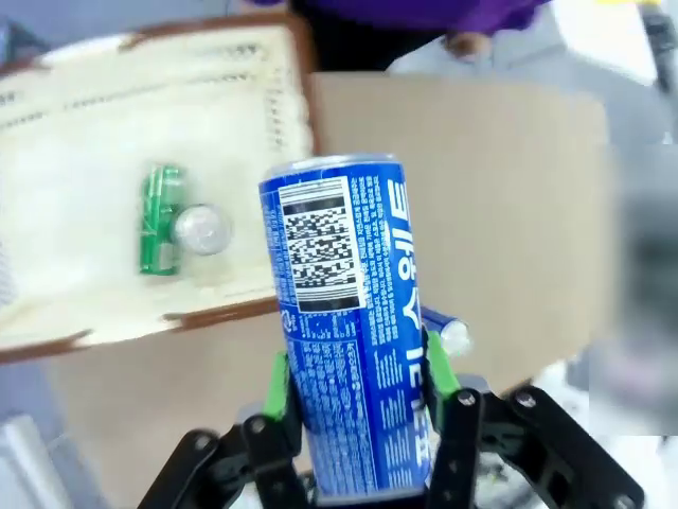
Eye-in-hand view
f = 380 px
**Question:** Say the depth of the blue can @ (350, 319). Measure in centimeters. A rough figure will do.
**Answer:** approx. 12 cm

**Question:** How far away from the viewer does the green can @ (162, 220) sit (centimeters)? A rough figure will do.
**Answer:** approx. 41 cm

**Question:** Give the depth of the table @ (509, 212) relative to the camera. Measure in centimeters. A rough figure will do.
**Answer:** approx. 65 cm

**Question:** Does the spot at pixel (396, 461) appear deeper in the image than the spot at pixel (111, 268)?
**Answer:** no

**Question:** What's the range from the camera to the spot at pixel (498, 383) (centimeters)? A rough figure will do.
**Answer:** approx. 70 cm

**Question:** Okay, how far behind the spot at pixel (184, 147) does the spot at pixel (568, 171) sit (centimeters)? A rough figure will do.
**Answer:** approx. 27 cm

